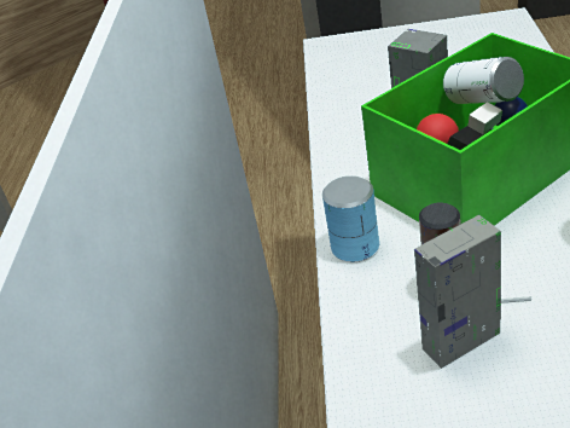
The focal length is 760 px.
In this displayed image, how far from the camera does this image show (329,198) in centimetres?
107.6

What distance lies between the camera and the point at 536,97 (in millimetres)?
1249

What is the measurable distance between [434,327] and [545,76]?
0.526 meters

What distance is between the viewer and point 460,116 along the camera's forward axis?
130.1 centimetres

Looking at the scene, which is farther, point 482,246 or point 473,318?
point 473,318

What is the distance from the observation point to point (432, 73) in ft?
3.965

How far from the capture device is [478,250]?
0.867m

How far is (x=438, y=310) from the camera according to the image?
0.885 meters

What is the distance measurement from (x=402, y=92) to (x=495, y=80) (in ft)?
0.487

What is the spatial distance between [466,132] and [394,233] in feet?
0.618

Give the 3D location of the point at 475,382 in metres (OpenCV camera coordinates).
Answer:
(0.231, 0.205, 0.923)

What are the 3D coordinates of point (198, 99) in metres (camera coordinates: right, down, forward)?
(-0.167, -0.222, 1.491)

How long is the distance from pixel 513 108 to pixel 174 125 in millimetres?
542

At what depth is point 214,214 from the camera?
149.6cm

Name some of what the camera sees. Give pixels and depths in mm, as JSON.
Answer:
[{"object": "block", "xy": [484, 117], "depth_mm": 1129}, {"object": "box", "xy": [459, 289], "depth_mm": 885}]

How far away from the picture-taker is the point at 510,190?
1.124m

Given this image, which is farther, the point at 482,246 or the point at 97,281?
the point at 482,246
